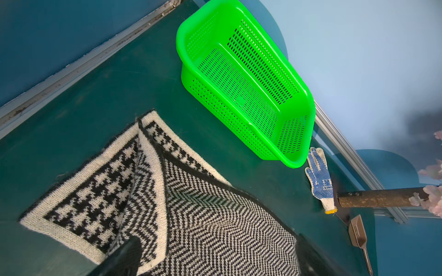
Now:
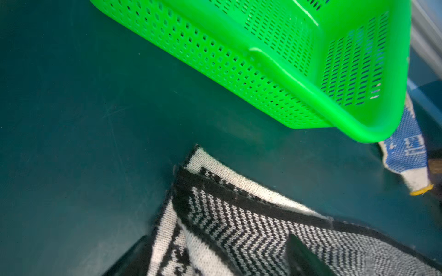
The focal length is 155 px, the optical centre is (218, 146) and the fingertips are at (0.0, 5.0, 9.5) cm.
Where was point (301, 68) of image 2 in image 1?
[269, 130]
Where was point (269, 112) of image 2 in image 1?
[252, 149]
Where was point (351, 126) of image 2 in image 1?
[284, 159]
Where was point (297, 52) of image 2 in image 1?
[267, 122]
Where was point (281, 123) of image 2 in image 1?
[257, 155]
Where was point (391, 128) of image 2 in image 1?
[300, 163]
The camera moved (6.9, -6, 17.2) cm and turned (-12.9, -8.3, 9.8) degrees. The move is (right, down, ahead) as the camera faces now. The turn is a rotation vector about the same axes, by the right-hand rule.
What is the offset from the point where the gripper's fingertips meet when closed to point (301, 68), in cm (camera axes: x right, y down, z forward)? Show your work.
Match in image 1: (269, 130)
Lens distortion: small, but non-square pixels can throw off triangulation
Depth by eye ≈ 24.0 cm
Right of the camera ≈ 12.9 cm
Down from the camera ≈ -11.5 cm
Offset = (right, down, depth) - fingertips = (12.9, -11.5, 24.0) - (0.0, 5.0, 9.5) = (12.9, -16.5, 14.5) cm
Would the fingertips close on that exact spot? no
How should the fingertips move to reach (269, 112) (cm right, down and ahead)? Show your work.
Match in image 1: (252, 149)
Lens distortion: small
Corrected for the turn = (252, 149) rotated by (12.9, 8.3, -9.8) degrees = (275, 105)
Parallax in y = 105 - 112 = -7 px, too small to triangulate
Depth by eye ≈ 19.9 cm
Right of the camera ≈ 6.5 cm
Down from the camera ≈ -4.1 cm
Offset = (right, down, depth) - fingertips = (6.5, -4.1, 19.9) - (0.0, 5.0, 9.5) = (6.5, -9.1, 10.4) cm
Would the fingertips close on that exact spot? no
